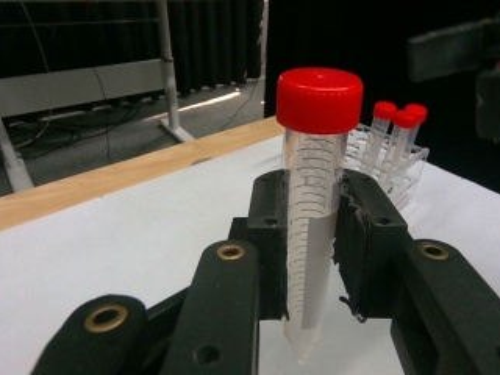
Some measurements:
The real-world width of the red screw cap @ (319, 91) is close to two centimetres.
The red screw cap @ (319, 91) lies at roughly seven centimetres from the camera.
